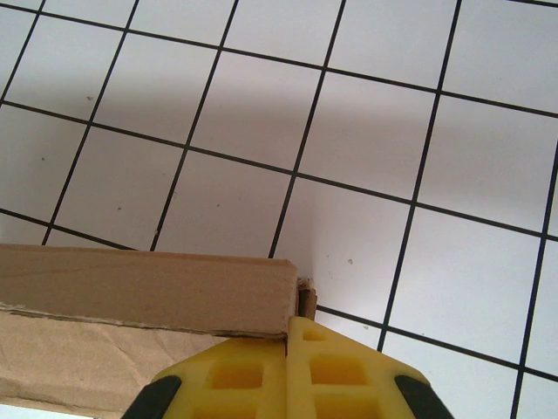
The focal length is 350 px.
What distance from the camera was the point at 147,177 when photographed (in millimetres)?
305

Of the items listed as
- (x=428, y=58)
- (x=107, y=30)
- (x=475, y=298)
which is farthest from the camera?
(x=107, y=30)

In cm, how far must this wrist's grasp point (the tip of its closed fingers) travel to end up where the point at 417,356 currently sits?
20.6

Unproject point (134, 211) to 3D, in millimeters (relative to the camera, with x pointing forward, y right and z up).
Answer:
(300, -126, 1)

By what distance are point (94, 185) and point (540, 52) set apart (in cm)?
40.3

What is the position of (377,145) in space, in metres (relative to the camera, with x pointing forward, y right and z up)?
(0.288, 0.083, 0.057)

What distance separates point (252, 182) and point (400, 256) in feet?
0.44

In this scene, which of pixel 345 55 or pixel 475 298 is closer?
pixel 475 298

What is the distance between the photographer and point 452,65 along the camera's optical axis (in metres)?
0.29

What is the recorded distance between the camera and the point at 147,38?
33.0cm

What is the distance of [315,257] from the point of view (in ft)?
0.91

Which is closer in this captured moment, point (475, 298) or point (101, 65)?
point (475, 298)

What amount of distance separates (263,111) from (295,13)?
0.10 m

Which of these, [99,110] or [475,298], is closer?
[475,298]

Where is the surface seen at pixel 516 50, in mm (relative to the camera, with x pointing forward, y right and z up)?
(290, 203, 139)

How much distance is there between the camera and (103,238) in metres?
0.30

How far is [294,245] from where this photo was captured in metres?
0.28

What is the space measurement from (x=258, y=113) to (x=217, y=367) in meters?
0.26

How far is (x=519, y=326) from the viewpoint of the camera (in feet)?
0.83

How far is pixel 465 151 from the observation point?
0.28m

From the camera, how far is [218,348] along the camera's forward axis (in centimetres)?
7.5

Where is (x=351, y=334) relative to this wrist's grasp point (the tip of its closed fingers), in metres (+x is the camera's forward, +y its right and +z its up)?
(0.171, 0.054, -0.059)

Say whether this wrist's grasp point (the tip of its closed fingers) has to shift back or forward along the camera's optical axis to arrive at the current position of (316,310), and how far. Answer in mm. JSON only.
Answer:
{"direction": "forward", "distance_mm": 177}

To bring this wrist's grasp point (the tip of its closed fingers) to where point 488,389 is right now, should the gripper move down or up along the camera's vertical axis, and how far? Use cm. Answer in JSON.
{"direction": "down", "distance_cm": 9.4}

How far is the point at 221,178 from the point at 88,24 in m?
0.22

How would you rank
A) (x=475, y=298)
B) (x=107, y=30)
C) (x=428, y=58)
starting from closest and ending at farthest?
(x=475, y=298) → (x=428, y=58) → (x=107, y=30)

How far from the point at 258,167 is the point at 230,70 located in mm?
97
